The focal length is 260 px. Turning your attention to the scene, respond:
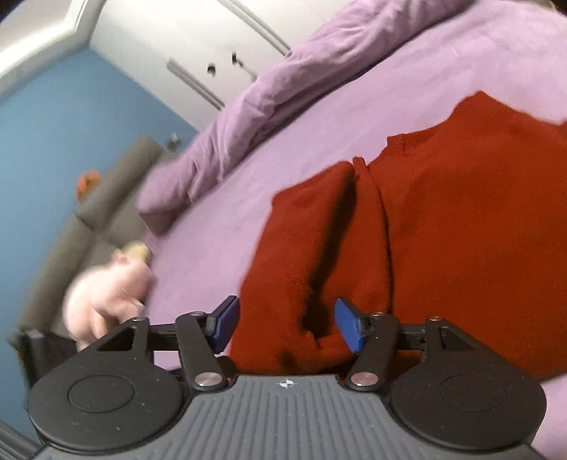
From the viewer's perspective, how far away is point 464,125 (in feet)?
0.599

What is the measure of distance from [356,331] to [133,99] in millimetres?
2580

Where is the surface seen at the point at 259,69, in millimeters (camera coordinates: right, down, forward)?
(-216, -1327, 1748)

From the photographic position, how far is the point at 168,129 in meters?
2.040

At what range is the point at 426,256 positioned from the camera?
167mm

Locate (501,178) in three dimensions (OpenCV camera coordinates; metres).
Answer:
(0.153, -0.043, 0.137)

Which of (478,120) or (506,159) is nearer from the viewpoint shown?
(506,159)

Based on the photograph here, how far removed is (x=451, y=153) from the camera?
0.609 ft

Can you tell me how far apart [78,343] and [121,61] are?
2447 millimetres

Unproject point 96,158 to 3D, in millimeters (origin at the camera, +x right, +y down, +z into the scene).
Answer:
(-1409, -593, 1503)

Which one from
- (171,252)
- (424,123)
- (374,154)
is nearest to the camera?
(424,123)

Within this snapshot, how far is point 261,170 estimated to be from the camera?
0.633 m

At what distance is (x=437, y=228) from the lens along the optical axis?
171mm

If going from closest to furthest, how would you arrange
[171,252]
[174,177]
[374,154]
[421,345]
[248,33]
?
[421,345], [374,154], [171,252], [174,177], [248,33]

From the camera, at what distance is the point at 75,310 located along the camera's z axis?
65.1cm

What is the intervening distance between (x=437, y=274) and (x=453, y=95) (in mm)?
246

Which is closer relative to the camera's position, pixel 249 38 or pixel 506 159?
pixel 506 159

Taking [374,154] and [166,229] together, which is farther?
[166,229]

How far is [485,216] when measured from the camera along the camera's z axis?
0.142m

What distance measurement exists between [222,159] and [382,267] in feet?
2.683

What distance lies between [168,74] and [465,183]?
98.71 inches

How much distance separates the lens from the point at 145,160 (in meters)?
1.538

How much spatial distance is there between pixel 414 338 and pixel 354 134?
0.364 meters
